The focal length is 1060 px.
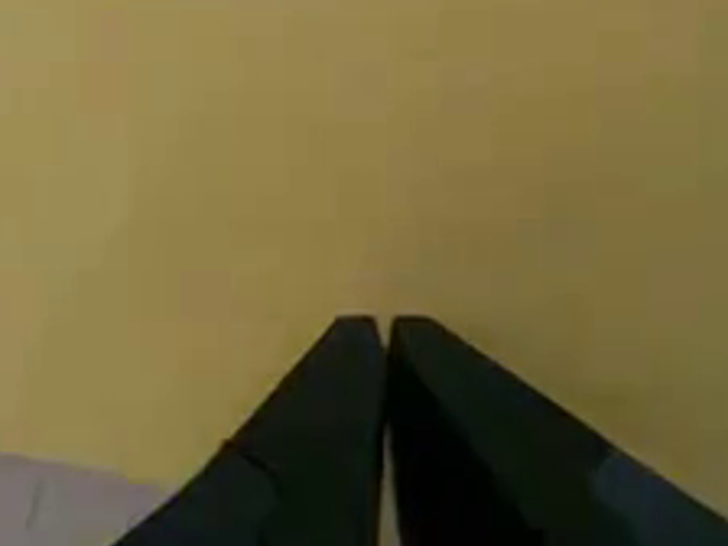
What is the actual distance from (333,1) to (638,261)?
4.2cm

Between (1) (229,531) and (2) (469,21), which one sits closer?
(1) (229,531)

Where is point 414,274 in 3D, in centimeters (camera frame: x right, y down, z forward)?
(0.5, 0.0, 10.8)

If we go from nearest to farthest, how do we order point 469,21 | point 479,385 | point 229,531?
point 229,531, point 479,385, point 469,21

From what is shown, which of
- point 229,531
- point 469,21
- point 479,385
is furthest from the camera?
point 469,21

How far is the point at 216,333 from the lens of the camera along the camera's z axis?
114 mm

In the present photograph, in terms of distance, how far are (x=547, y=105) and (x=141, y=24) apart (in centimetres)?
4.7

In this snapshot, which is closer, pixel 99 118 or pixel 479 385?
pixel 479 385

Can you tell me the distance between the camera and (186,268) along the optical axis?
0.379ft

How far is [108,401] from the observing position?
0.390 feet

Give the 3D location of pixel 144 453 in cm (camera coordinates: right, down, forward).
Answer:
(-2.5, 2.0, 11.7)

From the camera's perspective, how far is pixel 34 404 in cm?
12.2

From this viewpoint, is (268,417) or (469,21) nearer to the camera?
(268,417)

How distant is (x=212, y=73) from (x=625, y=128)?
0.146 ft

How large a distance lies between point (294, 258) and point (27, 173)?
0.04m

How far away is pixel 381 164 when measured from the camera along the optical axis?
4.31 inches

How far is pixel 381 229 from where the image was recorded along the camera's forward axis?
4.31 inches

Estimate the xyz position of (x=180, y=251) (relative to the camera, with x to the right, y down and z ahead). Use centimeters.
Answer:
(-2.1, -0.2, 11.6)

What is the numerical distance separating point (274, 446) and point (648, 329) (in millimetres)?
44

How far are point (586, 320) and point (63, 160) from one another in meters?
0.06

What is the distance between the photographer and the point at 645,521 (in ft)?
0.22

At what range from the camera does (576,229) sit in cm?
10.4

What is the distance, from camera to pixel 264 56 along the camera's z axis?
0.372ft
